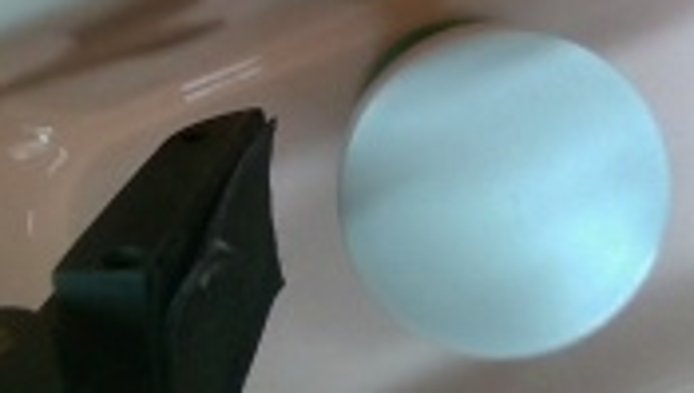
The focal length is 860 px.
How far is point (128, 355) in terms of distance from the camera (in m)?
0.07

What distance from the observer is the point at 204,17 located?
14.7 cm

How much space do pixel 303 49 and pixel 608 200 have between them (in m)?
0.07

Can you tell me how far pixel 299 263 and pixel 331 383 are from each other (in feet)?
0.08

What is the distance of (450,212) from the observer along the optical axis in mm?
92

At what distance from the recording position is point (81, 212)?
156mm

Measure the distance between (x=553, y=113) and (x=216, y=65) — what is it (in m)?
0.08

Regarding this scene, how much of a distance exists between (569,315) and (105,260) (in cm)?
4.8

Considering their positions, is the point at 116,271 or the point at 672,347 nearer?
the point at 116,271

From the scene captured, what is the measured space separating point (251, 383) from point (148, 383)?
92mm

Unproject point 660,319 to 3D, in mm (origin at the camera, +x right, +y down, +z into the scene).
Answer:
(60, 23, 161)

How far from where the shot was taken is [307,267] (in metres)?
0.16

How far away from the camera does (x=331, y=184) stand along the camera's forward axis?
0.513 feet

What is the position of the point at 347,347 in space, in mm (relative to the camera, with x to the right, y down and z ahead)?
(1, 27, 163)

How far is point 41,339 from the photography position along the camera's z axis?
7.1 cm

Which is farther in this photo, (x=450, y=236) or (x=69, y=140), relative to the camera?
(x=69, y=140)

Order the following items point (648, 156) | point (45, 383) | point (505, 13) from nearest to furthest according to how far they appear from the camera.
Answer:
point (45, 383) → point (648, 156) → point (505, 13)

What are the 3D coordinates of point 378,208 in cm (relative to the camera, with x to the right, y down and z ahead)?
(0.4, 0.1, 9.3)

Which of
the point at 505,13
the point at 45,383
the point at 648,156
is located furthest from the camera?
the point at 505,13

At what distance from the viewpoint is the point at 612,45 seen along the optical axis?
150mm

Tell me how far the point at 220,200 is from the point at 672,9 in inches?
3.94

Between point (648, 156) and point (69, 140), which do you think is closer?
point (648, 156)

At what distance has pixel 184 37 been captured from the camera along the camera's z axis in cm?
14.9
